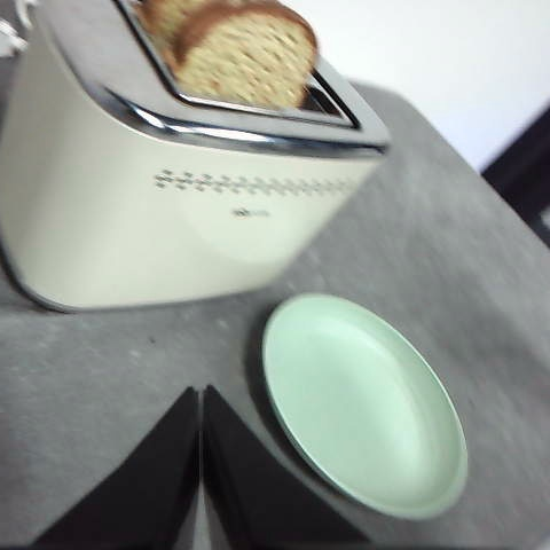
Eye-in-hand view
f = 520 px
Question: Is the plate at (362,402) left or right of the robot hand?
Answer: Should be right.

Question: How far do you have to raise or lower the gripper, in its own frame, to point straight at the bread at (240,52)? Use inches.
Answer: The gripper should go 3.4 in up.

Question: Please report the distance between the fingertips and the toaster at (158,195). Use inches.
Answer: 7.5 in away.

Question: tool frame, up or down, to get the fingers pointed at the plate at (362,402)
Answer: Move down.

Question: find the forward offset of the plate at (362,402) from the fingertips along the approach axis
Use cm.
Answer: I'd say 29.2 cm.

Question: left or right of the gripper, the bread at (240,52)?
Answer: That's right.

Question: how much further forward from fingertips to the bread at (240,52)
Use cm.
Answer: 23.2 cm more.

